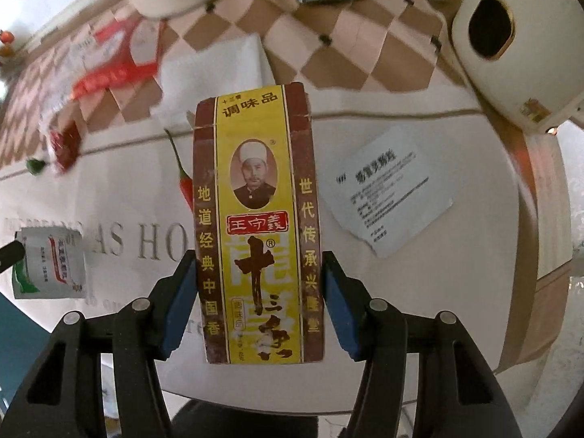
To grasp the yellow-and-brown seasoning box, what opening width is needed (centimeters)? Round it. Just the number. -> 5
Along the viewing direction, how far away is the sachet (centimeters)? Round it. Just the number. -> 15
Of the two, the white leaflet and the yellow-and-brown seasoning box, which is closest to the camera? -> yellow-and-brown seasoning box
